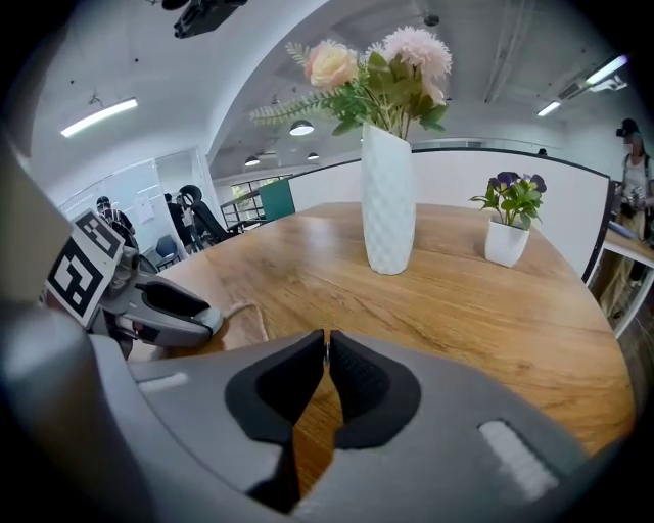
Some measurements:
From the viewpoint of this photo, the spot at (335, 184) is 846 millimetres away.
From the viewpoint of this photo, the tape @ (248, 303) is 202 millimetres away.
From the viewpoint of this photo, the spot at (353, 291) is 195 millimetres away.
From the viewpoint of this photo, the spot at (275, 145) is 4579 millimetres away.
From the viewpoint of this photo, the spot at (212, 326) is 157 millimetres away.
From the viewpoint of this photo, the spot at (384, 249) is 194 millimetres away.
